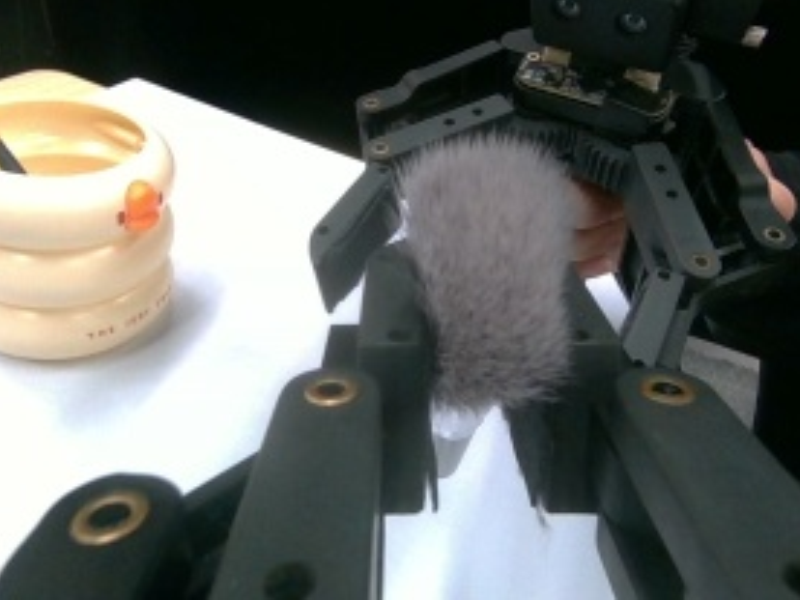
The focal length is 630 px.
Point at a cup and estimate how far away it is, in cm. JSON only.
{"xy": [56, 233], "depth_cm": 25.3}
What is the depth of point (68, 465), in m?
0.257
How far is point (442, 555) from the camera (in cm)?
26.2
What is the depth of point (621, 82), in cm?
19.5
